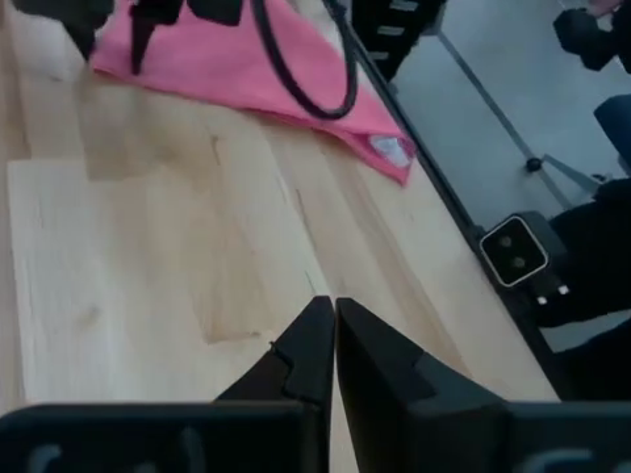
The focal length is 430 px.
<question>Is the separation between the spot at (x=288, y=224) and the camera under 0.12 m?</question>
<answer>No</answer>
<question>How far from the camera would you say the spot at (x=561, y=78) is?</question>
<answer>Roughly 2.525 m.</answer>
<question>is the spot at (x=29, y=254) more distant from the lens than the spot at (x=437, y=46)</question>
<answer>No</answer>
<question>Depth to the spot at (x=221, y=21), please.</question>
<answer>About 0.264 m.</answer>
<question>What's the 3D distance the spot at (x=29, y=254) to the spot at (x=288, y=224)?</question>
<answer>Close to 0.159 m.</answer>
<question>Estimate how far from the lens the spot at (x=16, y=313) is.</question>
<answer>Its depth is about 0.209 m.</answer>
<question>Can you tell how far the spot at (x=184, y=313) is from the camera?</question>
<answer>Roughly 0.242 m from the viewpoint.</answer>
